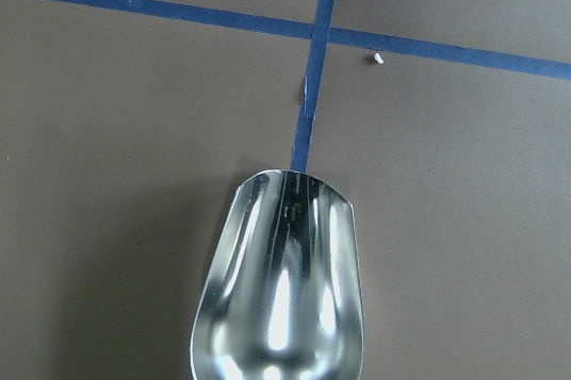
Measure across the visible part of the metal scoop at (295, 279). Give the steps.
Real size ~ 9.2 cm
Edge pixels: (206, 279), (359, 279)
Apparent size = 359 - 206 = 153 px
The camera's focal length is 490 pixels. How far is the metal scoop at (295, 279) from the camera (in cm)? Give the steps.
Depth = focal length * real size / apparent size = 490 * 9.2 / 153 = 29.5 cm
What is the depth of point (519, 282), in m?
0.309
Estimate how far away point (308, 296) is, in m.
0.285
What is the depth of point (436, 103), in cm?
30.9
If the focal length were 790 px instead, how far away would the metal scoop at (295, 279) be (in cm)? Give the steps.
Depth = focal length * real size / apparent size = 790 * 9.2 / 153 = 47.5 cm
